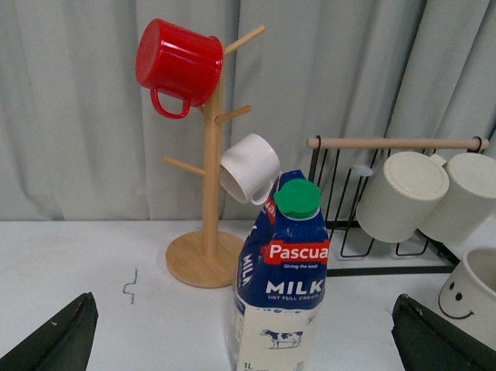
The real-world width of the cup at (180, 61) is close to 0.088 m.
